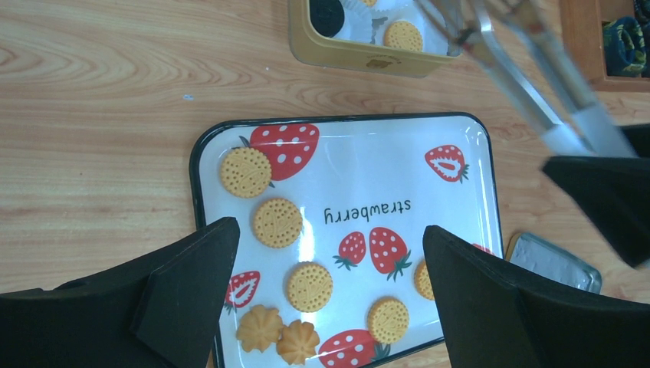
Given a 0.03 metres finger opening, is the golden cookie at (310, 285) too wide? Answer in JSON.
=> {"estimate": true}
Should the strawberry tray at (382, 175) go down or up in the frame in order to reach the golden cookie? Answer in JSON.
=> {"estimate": "down"}
